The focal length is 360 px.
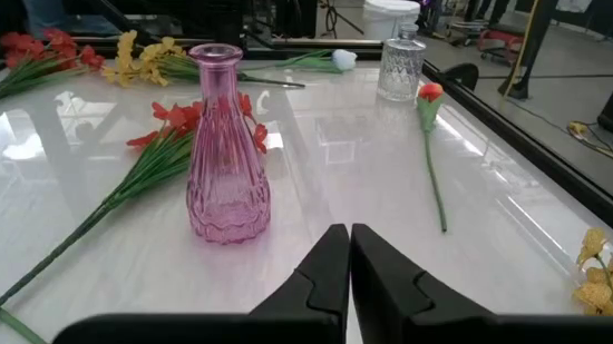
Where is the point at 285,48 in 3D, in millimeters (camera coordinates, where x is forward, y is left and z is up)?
(729, 41, 248)

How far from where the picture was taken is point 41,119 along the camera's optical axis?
1.524ft

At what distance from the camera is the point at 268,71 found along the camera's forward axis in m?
0.657

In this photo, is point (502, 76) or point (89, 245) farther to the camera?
point (502, 76)

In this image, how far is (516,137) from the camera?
46.3 cm

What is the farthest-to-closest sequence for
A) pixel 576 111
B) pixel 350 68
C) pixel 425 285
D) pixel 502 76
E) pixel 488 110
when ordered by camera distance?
1. pixel 502 76
2. pixel 576 111
3. pixel 350 68
4. pixel 488 110
5. pixel 425 285

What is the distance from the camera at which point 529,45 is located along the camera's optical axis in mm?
2850

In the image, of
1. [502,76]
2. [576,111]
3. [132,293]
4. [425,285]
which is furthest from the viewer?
[502,76]

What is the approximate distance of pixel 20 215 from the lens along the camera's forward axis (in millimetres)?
317

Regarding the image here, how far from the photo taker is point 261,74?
0.644 meters

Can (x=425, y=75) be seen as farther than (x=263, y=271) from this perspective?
Yes

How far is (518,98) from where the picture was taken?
302.4 centimetres

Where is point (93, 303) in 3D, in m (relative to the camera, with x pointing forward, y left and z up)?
(0.249, 0.148, -0.091)

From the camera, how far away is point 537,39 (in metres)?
2.829

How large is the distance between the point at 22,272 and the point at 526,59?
11.410ft

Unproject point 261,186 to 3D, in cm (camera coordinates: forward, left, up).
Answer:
(28.5, 3.5, -1.2)

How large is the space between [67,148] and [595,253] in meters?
0.514

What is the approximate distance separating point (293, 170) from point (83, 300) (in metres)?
0.221

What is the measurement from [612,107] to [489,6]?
187.5 cm

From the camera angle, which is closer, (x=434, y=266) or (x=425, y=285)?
(x=425, y=285)

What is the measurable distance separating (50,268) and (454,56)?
4.027m

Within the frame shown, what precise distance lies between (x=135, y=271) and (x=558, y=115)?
3315 millimetres

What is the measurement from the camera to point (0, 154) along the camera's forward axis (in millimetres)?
393
